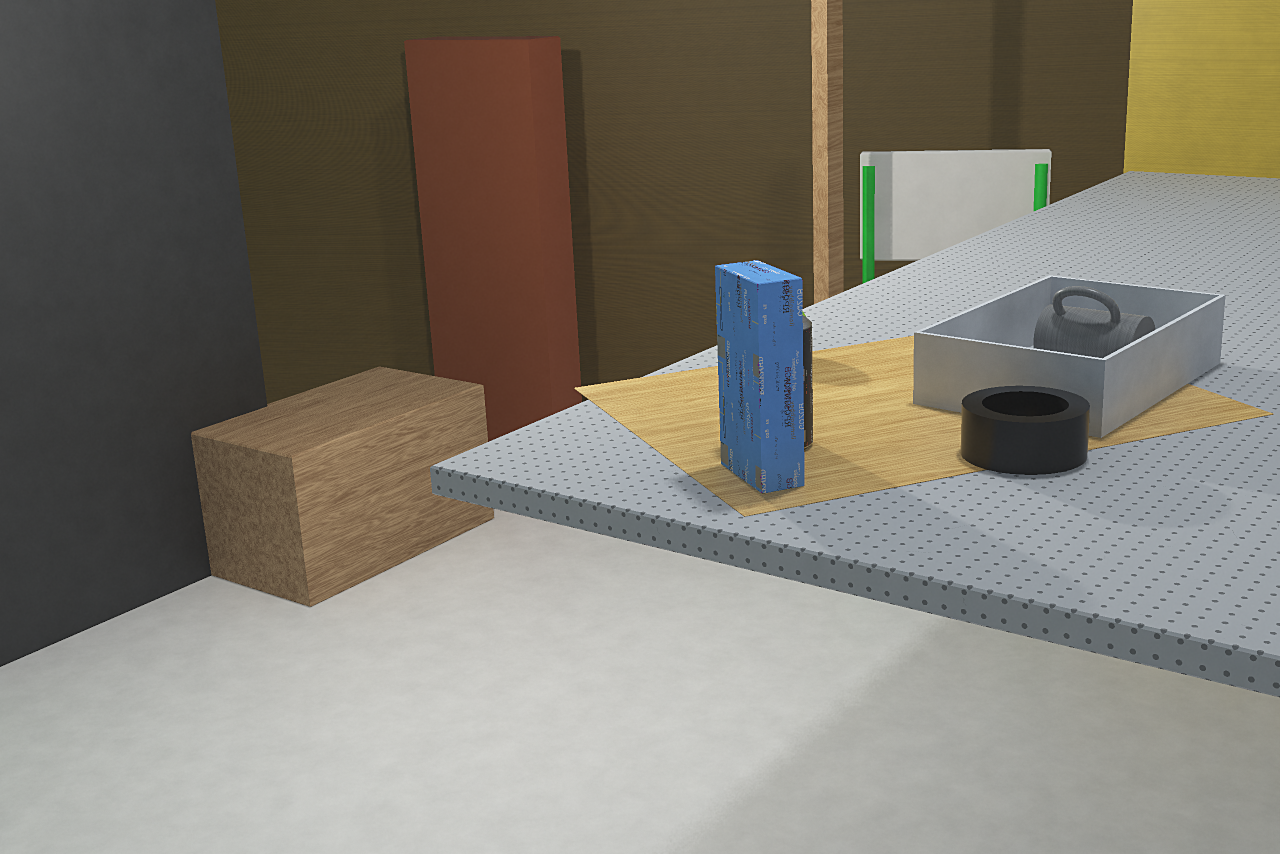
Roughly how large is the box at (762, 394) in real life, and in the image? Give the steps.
Physical size ≈ 19.9 cm
Opposite edges: (758, 261), (765, 492)
Apparent size = √((765 - 758)² + (492 - 261)²) = 231 px
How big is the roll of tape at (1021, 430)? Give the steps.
Physical size ≈ 10.9 cm
Opposite edges: (961, 430), (1088, 430)
Apparent size = 1088 - 961 = 127 px
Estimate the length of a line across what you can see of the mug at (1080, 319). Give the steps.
Physical size ≈ 11.5 cm
Opposite edges: (1040, 314), (1152, 330)
Apparent size = √((1152 - 1040)² + (330 - 314)²) = 113 px
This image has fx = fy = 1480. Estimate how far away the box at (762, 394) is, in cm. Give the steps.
Depth = focal length × physical size / apparent size = 1480 × 19.9 / 231 = 127.5 cm
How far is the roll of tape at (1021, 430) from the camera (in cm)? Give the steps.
Depth = focal length × physical size / apparent size = 1480 × 10.9 / 127 = 127.0 cm
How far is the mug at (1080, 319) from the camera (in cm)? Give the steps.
Depth = focal length × physical size / apparent size = 1480 × 11.5 / 113 = 150.6 cm
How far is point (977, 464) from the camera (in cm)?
131.7
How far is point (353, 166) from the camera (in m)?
4.26
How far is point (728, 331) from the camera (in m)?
1.29
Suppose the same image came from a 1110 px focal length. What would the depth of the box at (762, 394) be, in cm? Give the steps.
Depth = focal length × physical size / apparent size = 1110 × 19.9 / 231 = 95.6 cm
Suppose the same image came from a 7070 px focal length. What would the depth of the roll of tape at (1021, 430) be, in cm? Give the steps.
Depth = focal length × physical size / apparent size = 7070 × 10.9 / 127 = 606.8 cm
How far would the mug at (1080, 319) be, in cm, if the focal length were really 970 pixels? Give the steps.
Depth = focal length × physical size / apparent size = 970 × 11.5 / 113 = 98.7 cm
